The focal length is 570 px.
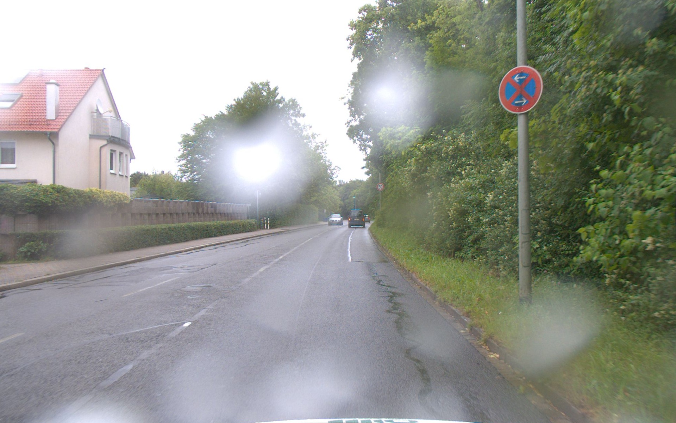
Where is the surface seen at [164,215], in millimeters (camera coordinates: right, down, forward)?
(-9188, 373, 29256)

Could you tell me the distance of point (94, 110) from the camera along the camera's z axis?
34.5m

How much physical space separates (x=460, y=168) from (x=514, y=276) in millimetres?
6327

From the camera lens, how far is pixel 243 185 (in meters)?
55.2

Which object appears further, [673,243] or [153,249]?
[153,249]

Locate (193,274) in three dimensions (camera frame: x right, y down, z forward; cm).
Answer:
(-348, 146, 1314)

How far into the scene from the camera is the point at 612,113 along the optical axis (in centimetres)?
622

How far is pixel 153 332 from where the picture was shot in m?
6.99

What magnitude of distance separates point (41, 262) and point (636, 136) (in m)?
16.6

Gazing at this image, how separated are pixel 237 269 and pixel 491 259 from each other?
6.53 meters

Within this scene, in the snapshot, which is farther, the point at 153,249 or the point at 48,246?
the point at 153,249

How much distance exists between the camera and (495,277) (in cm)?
999

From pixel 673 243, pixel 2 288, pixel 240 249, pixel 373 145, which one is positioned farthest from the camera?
pixel 373 145

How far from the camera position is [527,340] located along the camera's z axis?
592 cm

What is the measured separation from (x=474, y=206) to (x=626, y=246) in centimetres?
723

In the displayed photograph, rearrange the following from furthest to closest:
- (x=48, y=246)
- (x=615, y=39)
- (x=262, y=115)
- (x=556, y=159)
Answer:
(x=262, y=115), (x=48, y=246), (x=556, y=159), (x=615, y=39)

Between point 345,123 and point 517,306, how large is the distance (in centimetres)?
2663

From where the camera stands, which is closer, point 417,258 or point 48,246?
point 417,258

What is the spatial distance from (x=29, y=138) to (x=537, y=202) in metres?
28.9

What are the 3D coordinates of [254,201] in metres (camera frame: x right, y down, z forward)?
(-8.82, -0.61, 56.13)

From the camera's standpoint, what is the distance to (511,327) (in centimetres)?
650

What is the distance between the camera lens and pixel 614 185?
672 cm

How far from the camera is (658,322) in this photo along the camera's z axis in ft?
18.9
